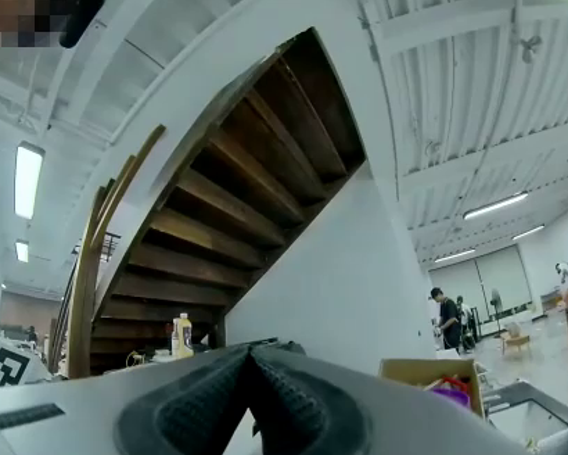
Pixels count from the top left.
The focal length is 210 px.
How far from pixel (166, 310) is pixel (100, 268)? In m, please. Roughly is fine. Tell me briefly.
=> Estimated: 0.7 metres.
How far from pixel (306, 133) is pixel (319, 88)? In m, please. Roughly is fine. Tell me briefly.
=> Estimated: 0.3 metres.
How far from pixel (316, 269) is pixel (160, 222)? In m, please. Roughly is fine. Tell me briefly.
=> Estimated: 1.3 metres.
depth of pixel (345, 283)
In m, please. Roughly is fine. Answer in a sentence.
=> It's 1.7 metres away.
